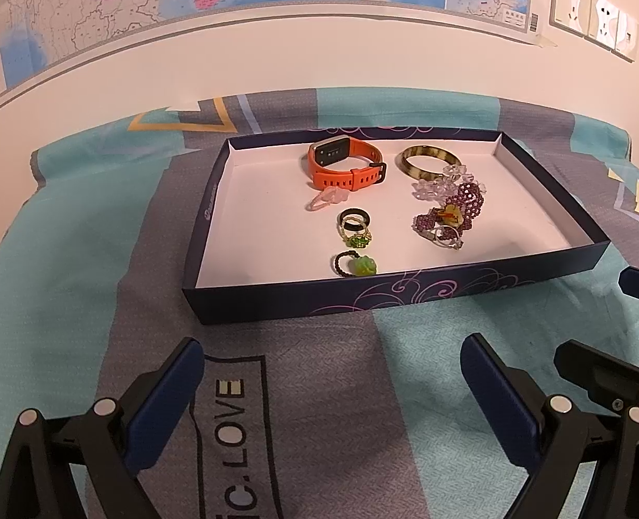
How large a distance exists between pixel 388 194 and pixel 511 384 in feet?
0.68

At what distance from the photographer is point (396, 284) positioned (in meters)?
0.16

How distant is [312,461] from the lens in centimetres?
12.3

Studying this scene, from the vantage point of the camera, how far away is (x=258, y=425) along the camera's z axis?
13.4 cm

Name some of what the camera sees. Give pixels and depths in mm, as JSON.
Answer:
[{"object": "bedspread", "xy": [69, 251], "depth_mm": 221}]

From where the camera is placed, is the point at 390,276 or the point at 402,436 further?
the point at 390,276

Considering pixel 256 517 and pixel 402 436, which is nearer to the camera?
pixel 256 517

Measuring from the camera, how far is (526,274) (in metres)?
0.17

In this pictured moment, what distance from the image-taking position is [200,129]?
1.134 ft

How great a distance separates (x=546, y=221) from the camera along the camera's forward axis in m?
0.23

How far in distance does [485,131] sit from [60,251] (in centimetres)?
44.4

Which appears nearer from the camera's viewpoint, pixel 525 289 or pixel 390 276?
pixel 390 276

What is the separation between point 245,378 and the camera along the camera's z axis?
15.2 centimetres

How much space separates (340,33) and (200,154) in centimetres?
21.1

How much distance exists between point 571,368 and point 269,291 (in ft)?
0.48

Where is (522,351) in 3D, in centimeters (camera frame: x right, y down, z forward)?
(11.7, 5.5, 15.3)

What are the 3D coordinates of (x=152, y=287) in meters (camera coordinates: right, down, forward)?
(-0.112, 0.019, 0.193)

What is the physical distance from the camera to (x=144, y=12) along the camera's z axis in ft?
0.80
